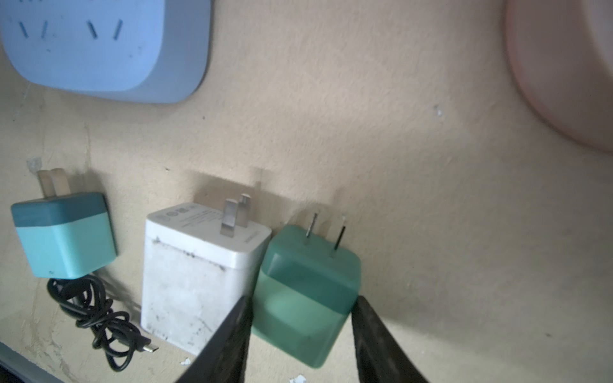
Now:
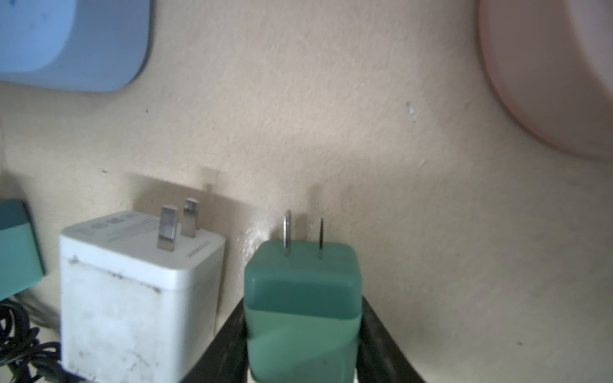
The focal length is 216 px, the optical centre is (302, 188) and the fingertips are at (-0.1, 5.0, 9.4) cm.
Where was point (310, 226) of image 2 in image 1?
[342, 217]
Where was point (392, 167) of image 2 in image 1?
[420, 164]
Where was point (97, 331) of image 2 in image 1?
[171, 299]
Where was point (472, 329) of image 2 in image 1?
[498, 318]
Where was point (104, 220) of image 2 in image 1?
[174, 209]
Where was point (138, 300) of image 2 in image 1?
[206, 275]
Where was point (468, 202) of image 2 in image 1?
[494, 197]
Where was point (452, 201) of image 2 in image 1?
[478, 196]
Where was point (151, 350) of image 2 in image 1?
[214, 318]
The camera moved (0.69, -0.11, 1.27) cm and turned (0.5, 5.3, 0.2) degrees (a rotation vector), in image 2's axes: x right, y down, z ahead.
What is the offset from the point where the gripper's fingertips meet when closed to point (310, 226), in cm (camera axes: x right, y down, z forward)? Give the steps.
Match in image 1: (342, 217)
Lens distortion: small
Without the rotation = (342, 217) rotated by (-0.5, -5.3, -0.2) degrees = (322, 218)
Shift in x = 322 - 310 = 12 px
Pixels from centre = 322 - 302 = 20 px
Depth = (focal length × move right - pixels from centre × move ahead) / shift = (216 × 0.69 - 20 × 1.27) / 12 = (149.04 - 25.4) / 12 = 123.64 / 12 = 10.3 cm
Right of the camera = (x - centre x) × depth / focal length = (310 - 302) × 10.3 / 216 = 0.4 cm
Down from the camera = (y - centre y) × depth / focal length = (226 - 188) × 10.3 / 216 = 1.8 cm
Offset = (right, down, depth) - fingertips = (0.4, 1.8, 10.3) - (-0.1, 5.0, 9.4) = (0.5, -3.2, 0.9) cm
Would the fingertips close on that exact spot? no
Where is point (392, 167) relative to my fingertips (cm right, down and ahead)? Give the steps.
Match in image 1: (420, 164)
Lens distortion: small
Without the rotation = (420, 164) rotated by (-0.5, -5.3, -0.2) degrees = (395, 167)
Shift in x = 395 - 392 = 3 px, too small to triangulate
Depth by eye ≈ 8.6 cm
Right of the camera = (x - centre x) × depth / focal length = (392 - 302) × 8.6 / 216 = 3.6 cm
Down from the camera = (y - centre y) × depth / focal length = (167 - 188) × 8.6 / 216 = -0.8 cm
Offset = (right, down, depth) - fingertips = (3.6, -0.8, 8.6) - (-0.1, 5.0, 9.4) = (3.7, -5.8, -0.8) cm
Would the fingertips close on that exact spot? no
